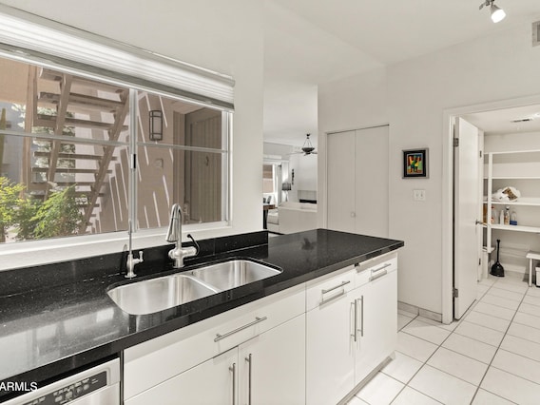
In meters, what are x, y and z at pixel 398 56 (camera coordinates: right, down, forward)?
(1.32, -1.50, 3.00)

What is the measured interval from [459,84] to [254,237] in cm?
241

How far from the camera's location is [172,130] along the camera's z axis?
221cm

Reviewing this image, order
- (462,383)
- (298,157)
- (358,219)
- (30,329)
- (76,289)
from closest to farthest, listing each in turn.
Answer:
(30,329)
(76,289)
(462,383)
(358,219)
(298,157)

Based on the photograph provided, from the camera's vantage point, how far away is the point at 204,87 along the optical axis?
1.84 m

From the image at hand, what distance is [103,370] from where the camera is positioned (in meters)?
0.82

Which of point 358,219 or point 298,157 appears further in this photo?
point 298,157

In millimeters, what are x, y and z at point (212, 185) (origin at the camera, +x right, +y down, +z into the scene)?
(-433, -125, 2219)

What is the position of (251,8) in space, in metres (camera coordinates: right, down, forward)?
(-0.13, -1.38, 2.08)

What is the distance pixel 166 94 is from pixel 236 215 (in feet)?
2.85

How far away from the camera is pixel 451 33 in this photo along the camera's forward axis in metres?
2.53

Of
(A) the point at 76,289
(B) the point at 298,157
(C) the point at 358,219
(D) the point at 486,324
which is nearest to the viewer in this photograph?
(A) the point at 76,289

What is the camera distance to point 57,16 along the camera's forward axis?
4.37 feet

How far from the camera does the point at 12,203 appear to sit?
1376 mm

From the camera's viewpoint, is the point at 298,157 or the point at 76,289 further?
the point at 298,157

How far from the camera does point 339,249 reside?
76.0 inches

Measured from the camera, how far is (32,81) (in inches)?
61.9

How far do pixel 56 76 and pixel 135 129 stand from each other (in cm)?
71

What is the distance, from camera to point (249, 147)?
2112 millimetres

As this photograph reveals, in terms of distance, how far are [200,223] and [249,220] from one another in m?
0.36

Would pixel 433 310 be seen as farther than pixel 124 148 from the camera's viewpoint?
Yes

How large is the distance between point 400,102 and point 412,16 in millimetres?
979

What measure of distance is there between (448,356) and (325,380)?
133 cm
